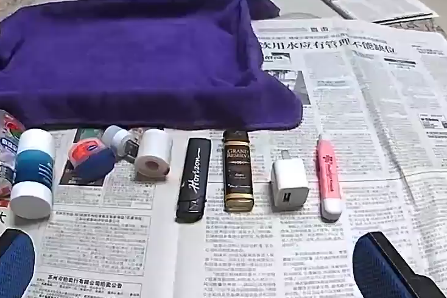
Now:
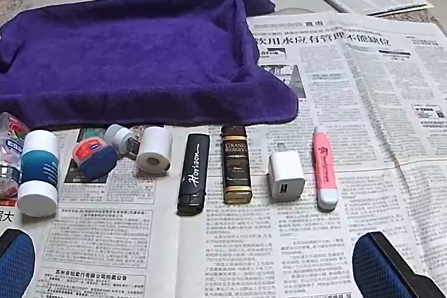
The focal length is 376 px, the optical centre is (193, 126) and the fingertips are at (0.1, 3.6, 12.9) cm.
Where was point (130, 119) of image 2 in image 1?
[130, 121]
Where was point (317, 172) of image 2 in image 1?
[321, 181]
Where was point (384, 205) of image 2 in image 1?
[389, 216]
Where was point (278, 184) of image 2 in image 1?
[280, 193]
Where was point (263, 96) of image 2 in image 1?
[267, 101]
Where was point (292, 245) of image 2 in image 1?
[294, 256]
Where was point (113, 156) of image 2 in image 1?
[111, 158]
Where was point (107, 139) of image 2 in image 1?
[105, 141]
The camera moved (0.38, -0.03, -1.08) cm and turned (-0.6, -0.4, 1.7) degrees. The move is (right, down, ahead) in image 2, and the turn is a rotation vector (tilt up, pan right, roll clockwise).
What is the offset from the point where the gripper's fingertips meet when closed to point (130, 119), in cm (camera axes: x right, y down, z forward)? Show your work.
Same point in image 1: (130, 121)
Lens distortion: small
Without the rotation = (130, 121) rotated by (0.6, 0.4, -1.7) degrees = (133, 119)
Disparity in x = 133 - 130 = 3 px, too small to triangulate
Depth by eye: about 36.2 cm
Right of the camera = (x - centre x) * depth / focal length = (130 - 193) * 36.2 / 376 = -6.1 cm
Down from the camera = (y - centre y) * depth / focal length = (119 - 126) * 36.2 / 376 = -0.7 cm
From the fingertips = (right, down, depth) - fingertips = (-6.1, -0.7, 36.2) - (0.1, 3.6, 12.9) = (-6.2, -4.3, 23.3) cm
Between the fingers? no
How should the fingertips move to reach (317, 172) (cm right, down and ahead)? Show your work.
Same point in image 1: (321, 181)
Lens distortion: small
Without the rotation = (321, 181) rotated by (0.6, 0.4, -1.7) degrees = (325, 173)
Disparity in x = 325 - 317 = 8 px, too small to triangulate
Depth by eye: about 30.4 cm
Right of the camera: about 10.5 cm
Down from the camera: about 3.9 cm
From the fingertips = (right, down, depth) - fingertips = (10.5, 3.9, 30.4) - (0.1, 3.6, 12.9) = (10.4, 0.3, 17.5) cm
Between the fingers? no
